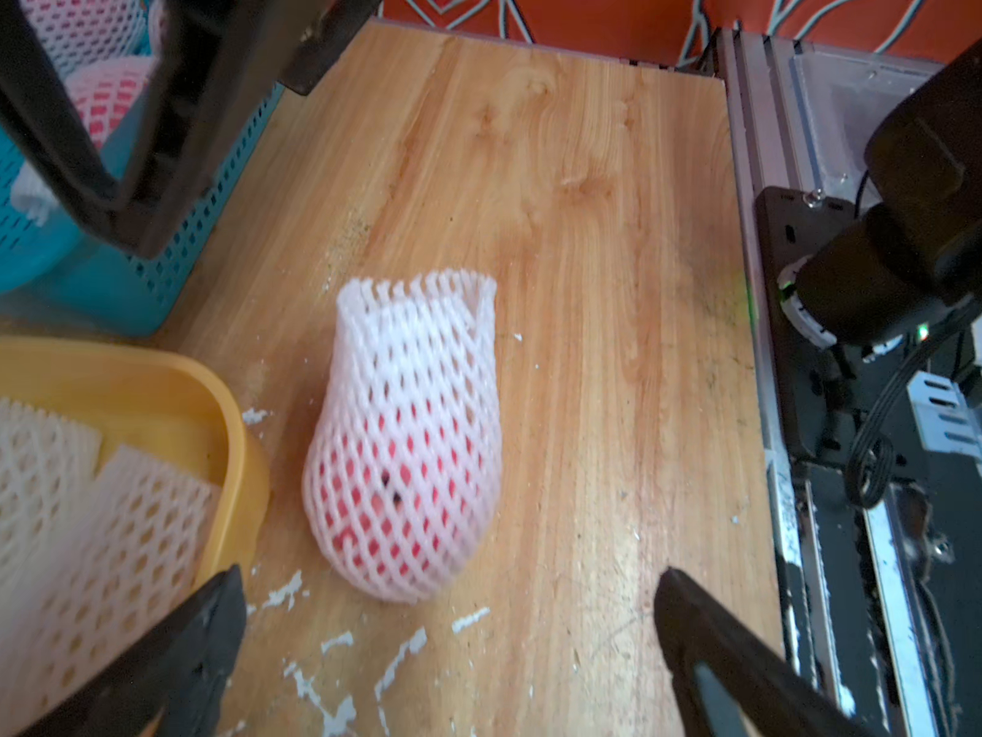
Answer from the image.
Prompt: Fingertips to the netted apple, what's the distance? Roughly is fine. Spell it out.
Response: Five centimetres

